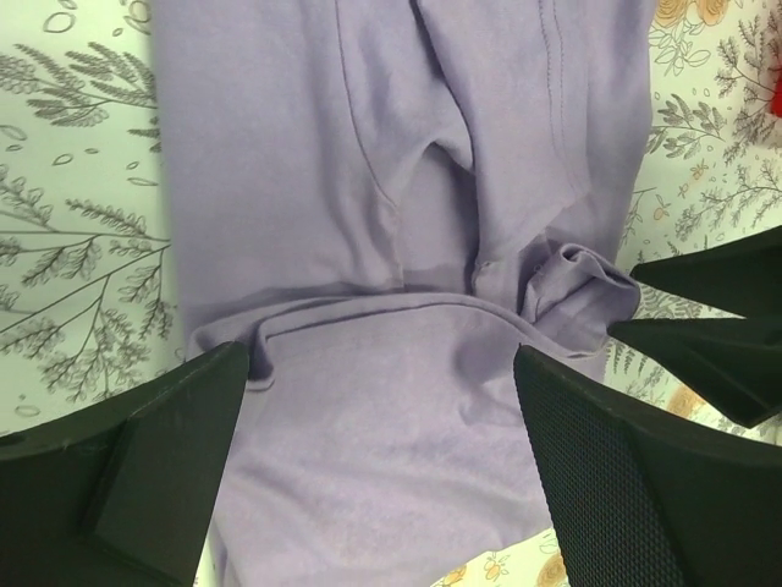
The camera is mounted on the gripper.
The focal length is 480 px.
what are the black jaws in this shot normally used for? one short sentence They are used to grip and move objects.
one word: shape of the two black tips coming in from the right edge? Pointed
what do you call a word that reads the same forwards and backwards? A palindrome
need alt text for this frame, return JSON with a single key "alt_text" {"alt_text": "Black robot grippers over a partly folded lavender garment on a white surface printed with leaves and flowers"}
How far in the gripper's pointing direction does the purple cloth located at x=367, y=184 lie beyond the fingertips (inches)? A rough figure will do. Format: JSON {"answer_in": 3}
